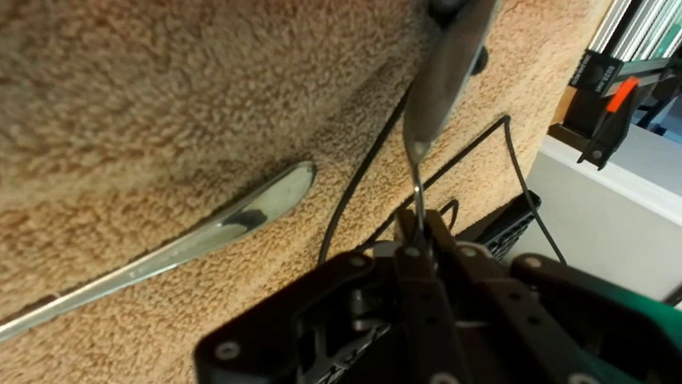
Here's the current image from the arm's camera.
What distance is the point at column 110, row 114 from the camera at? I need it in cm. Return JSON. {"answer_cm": 8.8}
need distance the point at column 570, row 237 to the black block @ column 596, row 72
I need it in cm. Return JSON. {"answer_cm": 150.5}
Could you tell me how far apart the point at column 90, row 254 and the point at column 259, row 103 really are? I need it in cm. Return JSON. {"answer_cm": 6.3}
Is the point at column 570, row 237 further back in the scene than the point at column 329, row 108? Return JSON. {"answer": true}
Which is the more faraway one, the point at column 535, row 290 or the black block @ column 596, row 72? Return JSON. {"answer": "black block @ column 596, row 72"}
